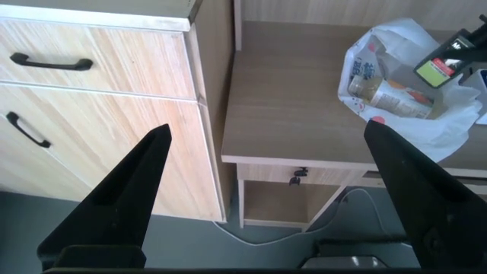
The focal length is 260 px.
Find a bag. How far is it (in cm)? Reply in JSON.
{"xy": [396, 44], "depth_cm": 56.9}
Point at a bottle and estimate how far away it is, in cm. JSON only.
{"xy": [386, 95], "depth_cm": 52.9}
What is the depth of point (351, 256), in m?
1.055
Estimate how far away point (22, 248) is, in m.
1.087
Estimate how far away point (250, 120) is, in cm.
55.6
